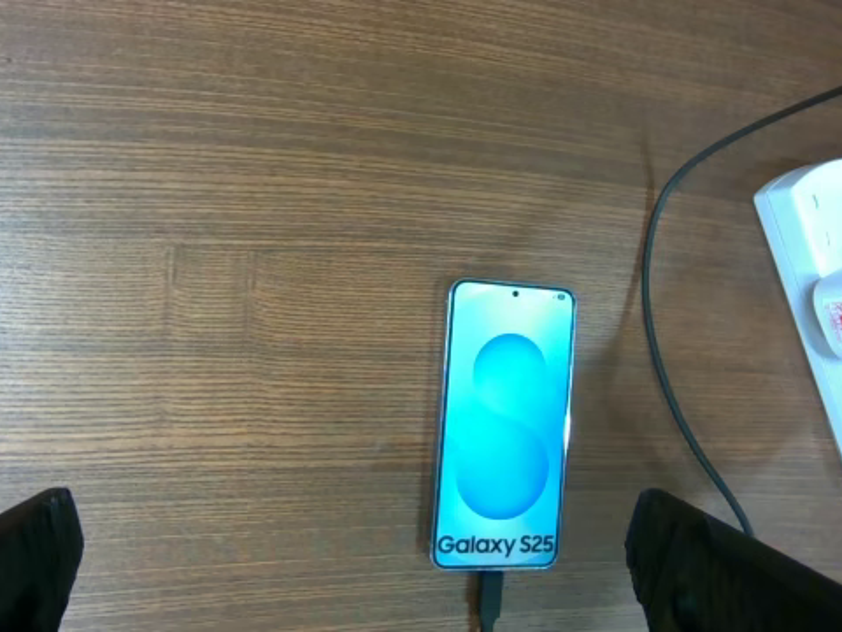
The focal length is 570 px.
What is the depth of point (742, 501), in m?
0.335
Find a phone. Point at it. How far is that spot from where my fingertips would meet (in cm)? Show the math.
Where the fingertips would meet: at (355, 519), depth ≈ 9.5 cm
Phone: at (509, 322), depth ≈ 29.1 cm
Forward = object depth − fingertip depth = 29.1 − 9.5 = 19.6 cm
Right of the fingertips ≈ 7.7 cm
Down from the fingertips ≈ -3.1 cm
Distance = √(forward² + right² + down²) = √(19.6² + 7.7² + (-3.1)²) = 21.3 cm
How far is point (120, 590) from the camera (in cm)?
25.6
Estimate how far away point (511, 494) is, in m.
0.291
